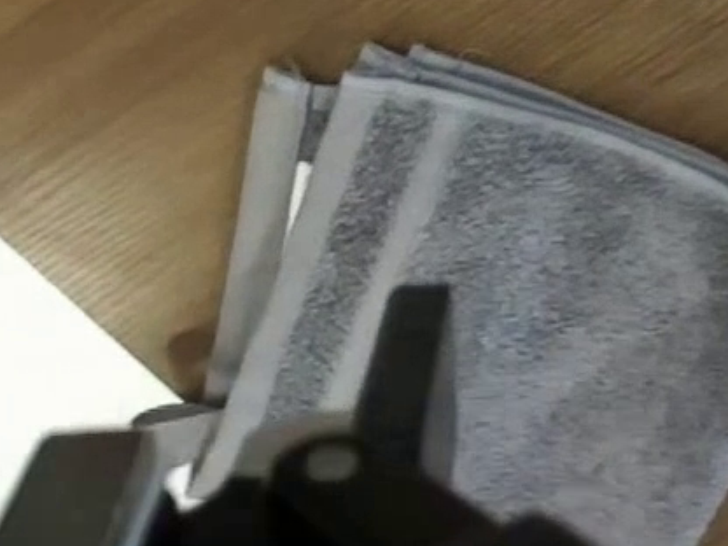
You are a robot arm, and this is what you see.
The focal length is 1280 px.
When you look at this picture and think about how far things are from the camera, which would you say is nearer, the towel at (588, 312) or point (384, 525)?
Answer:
point (384, 525)
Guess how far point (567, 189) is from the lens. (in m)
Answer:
0.369 metres
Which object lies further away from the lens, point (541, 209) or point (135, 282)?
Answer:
point (135, 282)
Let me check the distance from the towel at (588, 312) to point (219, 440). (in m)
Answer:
0.129 metres
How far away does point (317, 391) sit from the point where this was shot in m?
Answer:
0.417 metres
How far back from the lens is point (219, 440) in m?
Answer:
0.432 metres
